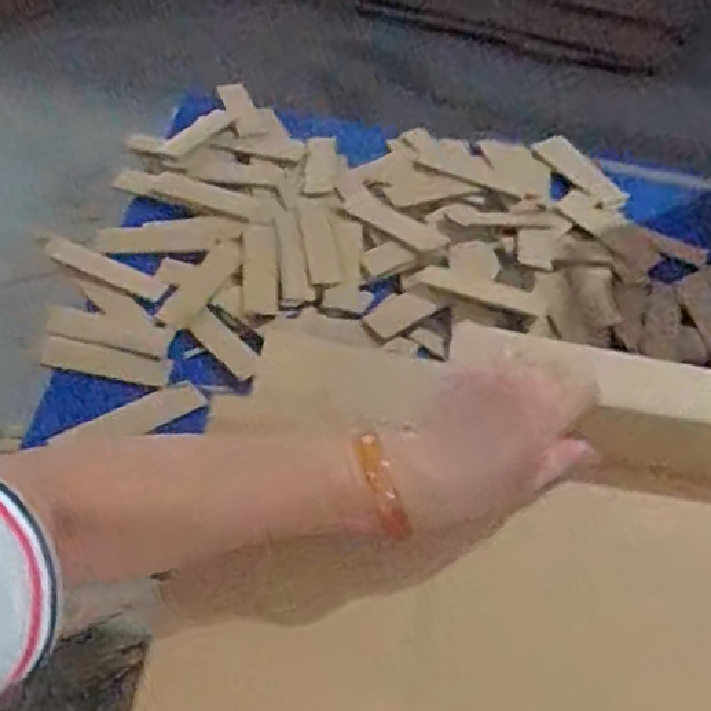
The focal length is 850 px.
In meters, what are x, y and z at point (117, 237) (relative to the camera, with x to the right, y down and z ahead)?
(-0.278, -0.137, 0.970)

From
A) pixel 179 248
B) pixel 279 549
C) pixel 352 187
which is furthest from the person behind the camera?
pixel 352 187

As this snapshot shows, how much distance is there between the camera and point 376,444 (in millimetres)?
444

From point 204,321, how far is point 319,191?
241 millimetres

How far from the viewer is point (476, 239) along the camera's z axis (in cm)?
100.9

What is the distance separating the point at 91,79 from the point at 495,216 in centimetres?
102.9

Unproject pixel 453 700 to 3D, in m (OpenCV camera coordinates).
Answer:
(0.051, 0.186, 0.453)

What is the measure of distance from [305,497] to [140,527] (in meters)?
0.085

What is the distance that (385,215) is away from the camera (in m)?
1.011

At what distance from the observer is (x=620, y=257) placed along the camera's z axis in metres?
1.064

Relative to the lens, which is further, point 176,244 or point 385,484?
point 176,244

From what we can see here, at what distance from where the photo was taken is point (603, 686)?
1.499 ft

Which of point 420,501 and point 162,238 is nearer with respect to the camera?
point 420,501

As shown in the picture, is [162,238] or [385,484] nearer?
[385,484]

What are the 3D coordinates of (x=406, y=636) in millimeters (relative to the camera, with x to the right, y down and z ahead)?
(26, 152, 456)

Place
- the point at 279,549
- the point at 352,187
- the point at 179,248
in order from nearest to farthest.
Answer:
the point at 279,549, the point at 179,248, the point at 352,187

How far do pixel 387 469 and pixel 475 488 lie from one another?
5.0 cm

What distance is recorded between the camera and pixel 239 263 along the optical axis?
0.975 metres

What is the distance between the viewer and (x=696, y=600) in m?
0.473

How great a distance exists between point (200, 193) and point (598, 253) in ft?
1.595

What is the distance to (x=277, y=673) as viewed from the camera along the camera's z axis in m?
0.441

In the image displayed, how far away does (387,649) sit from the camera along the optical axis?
45.4cm

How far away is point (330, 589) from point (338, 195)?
25.73 inches
